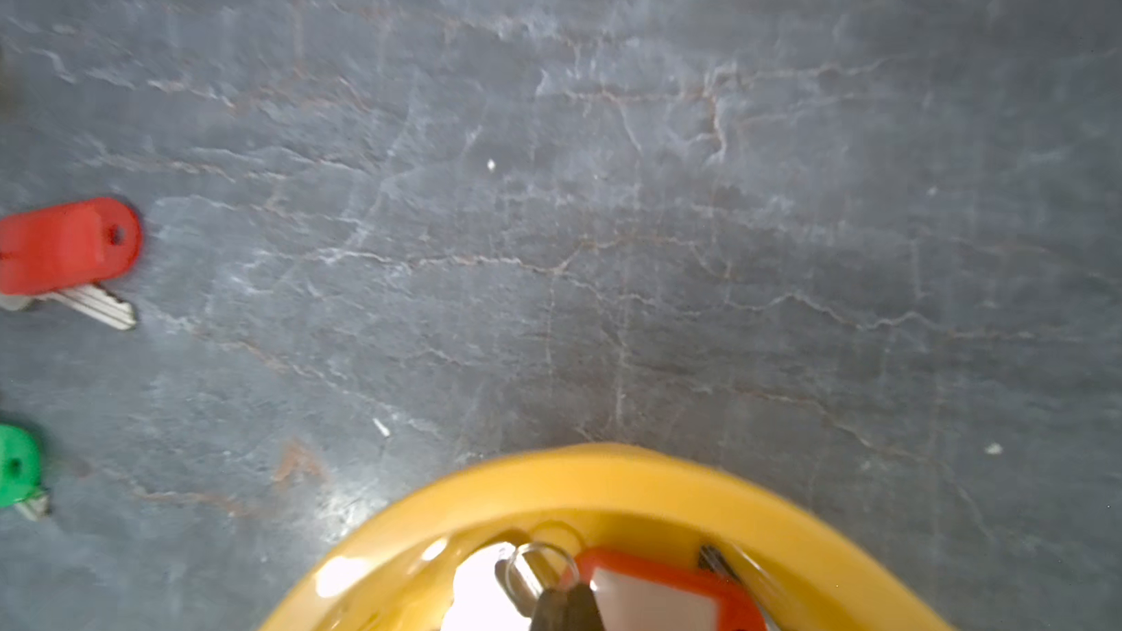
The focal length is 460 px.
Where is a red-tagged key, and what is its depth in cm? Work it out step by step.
Position in the image: (68, 245)
Edge pixels: (54, 206), (71, 286)
Size in the image = sqrt((71 - 54)^2 + (286 - 206)^2) = 82 px
True size: about 2.2 cm
Depth = focal length * true size / size in the image = 460 * 2.2 / 82 = 12.3 cm
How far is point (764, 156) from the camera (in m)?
0.11
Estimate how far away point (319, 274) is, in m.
0.13
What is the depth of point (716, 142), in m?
0.12
